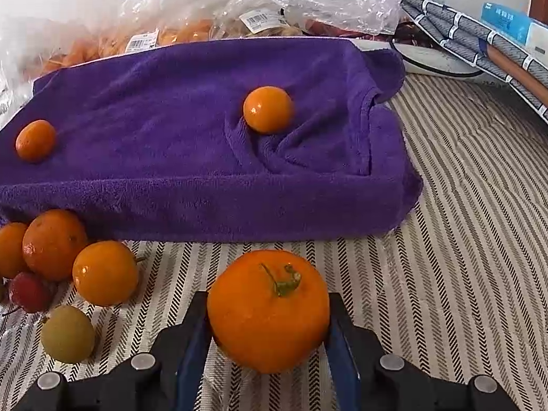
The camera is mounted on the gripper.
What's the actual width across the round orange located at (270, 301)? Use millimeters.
41 mm.
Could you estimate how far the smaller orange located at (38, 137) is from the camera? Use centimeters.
22 cm.
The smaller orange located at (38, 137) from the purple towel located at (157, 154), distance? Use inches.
5 in.
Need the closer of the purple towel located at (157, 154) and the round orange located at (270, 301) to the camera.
The round orange.
